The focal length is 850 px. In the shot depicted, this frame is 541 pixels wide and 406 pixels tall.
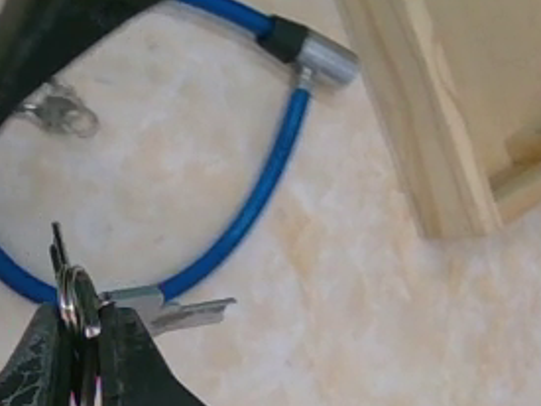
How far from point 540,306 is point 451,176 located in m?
0.16

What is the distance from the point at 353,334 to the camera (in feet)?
1.76

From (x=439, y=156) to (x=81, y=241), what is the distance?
22.6 cm

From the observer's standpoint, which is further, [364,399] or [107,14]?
[364,399]

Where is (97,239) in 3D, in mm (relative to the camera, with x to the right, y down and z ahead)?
(-92, 19, 441)

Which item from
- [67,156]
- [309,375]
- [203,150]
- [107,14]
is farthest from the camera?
[309,375]

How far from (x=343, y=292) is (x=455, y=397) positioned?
0.12 metres

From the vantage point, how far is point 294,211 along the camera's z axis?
51.7cm

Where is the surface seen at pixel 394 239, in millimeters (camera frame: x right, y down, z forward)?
(76, 23, 561)

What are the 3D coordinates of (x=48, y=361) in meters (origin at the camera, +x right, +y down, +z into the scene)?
(-0.029, 0.021, 0.110)

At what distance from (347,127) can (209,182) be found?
107 mm

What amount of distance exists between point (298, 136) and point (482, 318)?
0.19m

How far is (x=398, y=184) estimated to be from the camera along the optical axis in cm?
56.6

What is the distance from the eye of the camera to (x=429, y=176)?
21.57 inches

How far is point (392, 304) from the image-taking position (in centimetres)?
55.6

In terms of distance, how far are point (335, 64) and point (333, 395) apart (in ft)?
0.65

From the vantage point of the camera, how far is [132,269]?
45.2cm

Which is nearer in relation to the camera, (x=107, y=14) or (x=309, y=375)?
(x=107, y=14)

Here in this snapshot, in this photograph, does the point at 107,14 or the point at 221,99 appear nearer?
the point at 107,14

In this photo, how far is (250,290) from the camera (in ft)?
1.62

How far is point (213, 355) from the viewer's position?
47.8 cm

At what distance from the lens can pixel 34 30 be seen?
175 millimetres

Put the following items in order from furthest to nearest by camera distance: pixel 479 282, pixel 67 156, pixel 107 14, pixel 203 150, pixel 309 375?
1. pixel 479 282
2. pixel 309 375
3. pixel 203 150
4. pixel 67 156
5. pixel 107 14
